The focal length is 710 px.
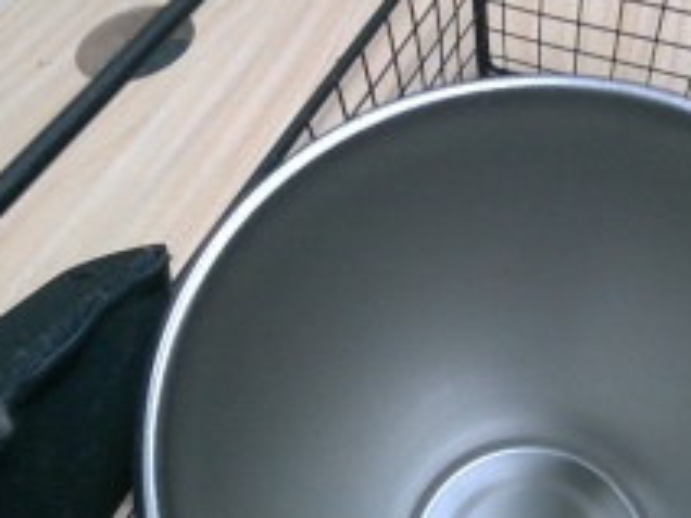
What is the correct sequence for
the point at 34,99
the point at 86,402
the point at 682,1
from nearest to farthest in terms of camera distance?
the point at 86,402 → the point at 682,1 → the point at 34,99

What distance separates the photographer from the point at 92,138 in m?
0.280

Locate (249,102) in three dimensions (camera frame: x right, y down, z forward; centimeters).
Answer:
(-3.6, -6.0, 27.6)

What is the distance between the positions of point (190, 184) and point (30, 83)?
0.327ft

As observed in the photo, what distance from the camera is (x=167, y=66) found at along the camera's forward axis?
29.6cm

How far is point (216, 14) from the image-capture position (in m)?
0.311

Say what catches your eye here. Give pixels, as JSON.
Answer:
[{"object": "cup", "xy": [565, 369]}]

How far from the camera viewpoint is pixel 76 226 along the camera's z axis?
0.257 metres

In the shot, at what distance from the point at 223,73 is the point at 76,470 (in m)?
0.245

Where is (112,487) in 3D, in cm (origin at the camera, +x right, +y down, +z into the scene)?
(-2.1, 2.1, 6.9)

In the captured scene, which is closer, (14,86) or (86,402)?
(86,402)

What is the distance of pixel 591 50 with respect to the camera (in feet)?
0.848

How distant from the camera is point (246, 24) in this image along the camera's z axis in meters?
0.304

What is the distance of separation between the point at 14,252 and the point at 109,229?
31 mm

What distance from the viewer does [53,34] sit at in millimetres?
324

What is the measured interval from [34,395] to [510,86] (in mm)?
51

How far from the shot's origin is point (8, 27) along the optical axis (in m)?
0.332

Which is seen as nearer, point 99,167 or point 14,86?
point 99,167
